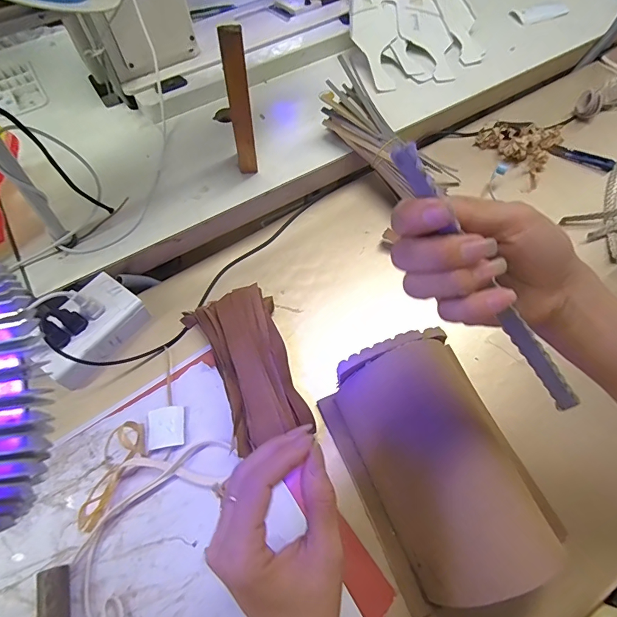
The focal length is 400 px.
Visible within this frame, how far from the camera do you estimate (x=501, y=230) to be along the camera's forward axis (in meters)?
0.210

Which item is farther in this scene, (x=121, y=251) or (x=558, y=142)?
(x=558, y=142)

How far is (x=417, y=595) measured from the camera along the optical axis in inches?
13.78

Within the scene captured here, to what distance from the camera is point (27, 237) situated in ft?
1.650

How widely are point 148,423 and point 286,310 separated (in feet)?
0.652

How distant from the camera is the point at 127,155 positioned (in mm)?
573

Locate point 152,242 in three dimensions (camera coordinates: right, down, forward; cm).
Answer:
(-19.5, -8.3, 50.1)

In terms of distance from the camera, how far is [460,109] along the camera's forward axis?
624mm

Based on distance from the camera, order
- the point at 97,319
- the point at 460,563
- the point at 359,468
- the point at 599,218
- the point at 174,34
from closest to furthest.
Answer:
the point at 460,563 < the point at 359,468 < the point at 97,319 < the point at 599,218 < the point at 174,34

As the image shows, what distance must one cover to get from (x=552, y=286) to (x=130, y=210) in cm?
49.5

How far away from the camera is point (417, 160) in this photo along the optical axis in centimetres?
18.9

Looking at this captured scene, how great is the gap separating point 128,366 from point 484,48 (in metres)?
0.739

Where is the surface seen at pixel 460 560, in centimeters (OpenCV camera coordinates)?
(11.3, 18.7, 29.8)

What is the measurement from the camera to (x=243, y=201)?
536 mm

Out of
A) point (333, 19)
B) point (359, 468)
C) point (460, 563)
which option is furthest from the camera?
point (333, 19)

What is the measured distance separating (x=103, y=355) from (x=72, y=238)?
6.38 inches

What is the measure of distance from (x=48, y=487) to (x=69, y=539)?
0.056 m

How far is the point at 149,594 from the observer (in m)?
0.357

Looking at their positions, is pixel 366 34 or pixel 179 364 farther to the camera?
pixel 366 34

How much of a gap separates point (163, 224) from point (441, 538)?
1.487 ft

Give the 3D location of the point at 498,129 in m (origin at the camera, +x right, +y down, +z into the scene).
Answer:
(0.287, -0.270, 0.603)

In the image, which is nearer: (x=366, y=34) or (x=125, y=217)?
(x=125, y=217)

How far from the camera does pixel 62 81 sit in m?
0.661
